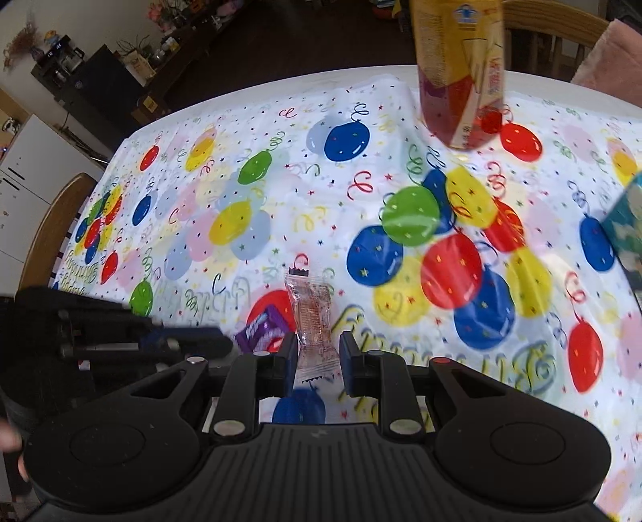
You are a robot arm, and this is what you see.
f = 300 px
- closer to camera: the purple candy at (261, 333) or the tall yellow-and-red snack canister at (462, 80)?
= tall yellow-and-red snack canister
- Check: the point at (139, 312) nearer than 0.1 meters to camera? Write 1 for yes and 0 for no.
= 0
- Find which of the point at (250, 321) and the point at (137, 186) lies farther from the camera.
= point at (137, 186)
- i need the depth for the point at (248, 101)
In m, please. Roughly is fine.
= 0.35
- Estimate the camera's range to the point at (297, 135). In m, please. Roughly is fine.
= 0.29
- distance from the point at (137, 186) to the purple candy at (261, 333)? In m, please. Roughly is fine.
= 0.32
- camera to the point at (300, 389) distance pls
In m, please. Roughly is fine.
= 0.19
